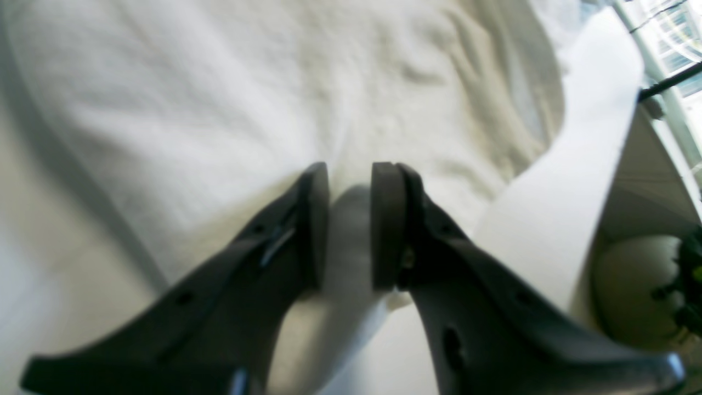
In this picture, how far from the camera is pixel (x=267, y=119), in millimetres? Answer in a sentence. The camera sees pixel (x=267, y=119) at a depth of 115 mm.
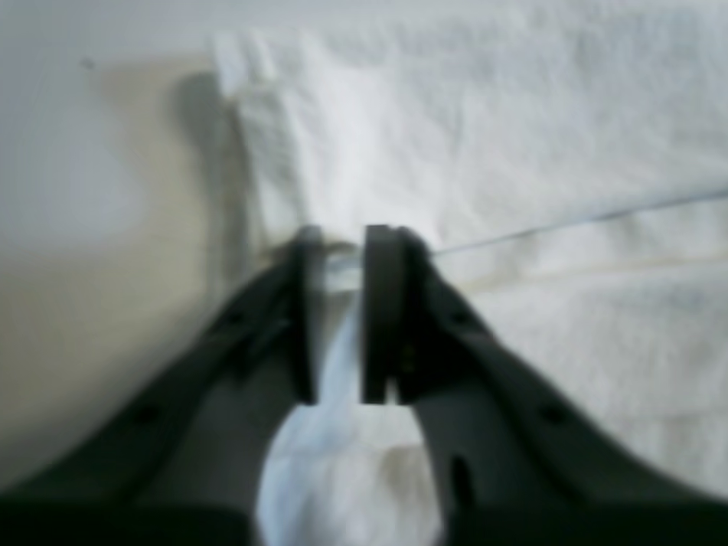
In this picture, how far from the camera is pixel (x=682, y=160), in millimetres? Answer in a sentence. The camera sees pixel (x=682, y=160) at a depth of 140 mm.
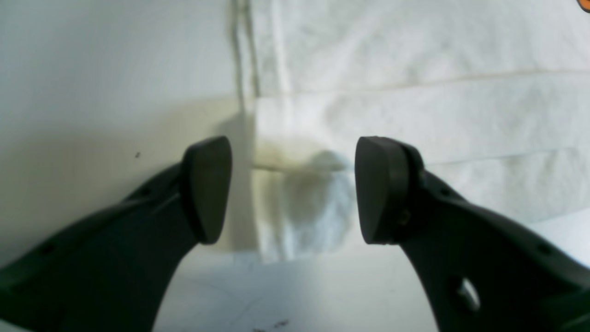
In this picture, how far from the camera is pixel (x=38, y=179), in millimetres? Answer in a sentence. The camera sees pixel (x=38, y=179) at a depth of 146 mm.
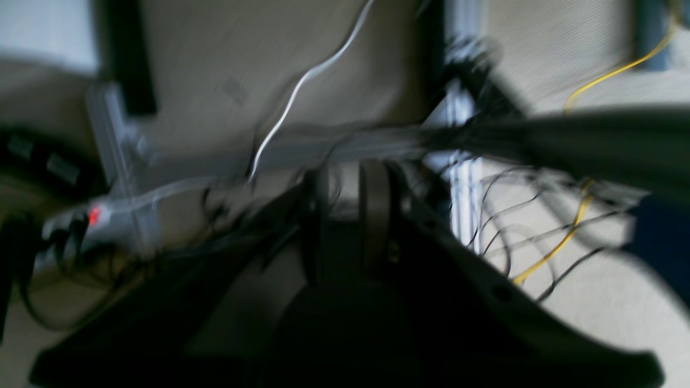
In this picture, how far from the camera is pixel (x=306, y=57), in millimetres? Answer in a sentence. The camera sees pixel (x=306, y=57) at a depth of 465 mm.
